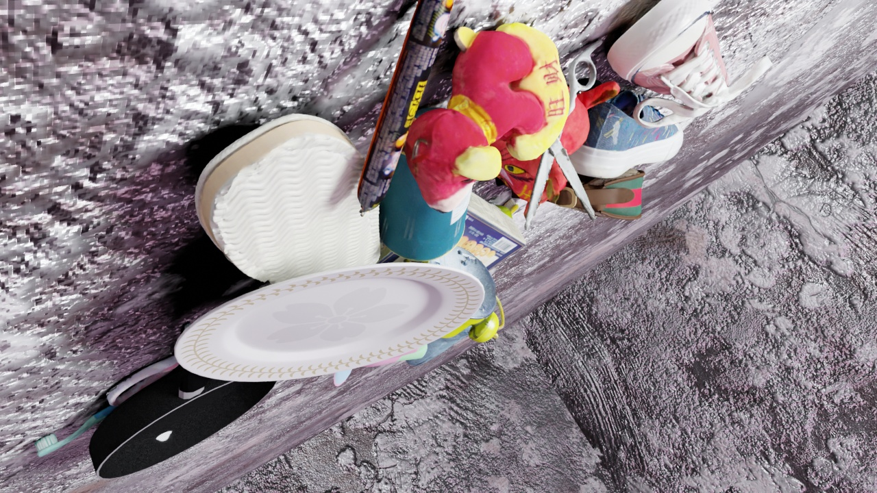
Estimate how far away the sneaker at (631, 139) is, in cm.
70.2
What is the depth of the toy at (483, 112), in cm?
39.9
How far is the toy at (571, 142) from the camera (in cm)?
54.0
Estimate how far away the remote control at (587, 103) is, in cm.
62.7
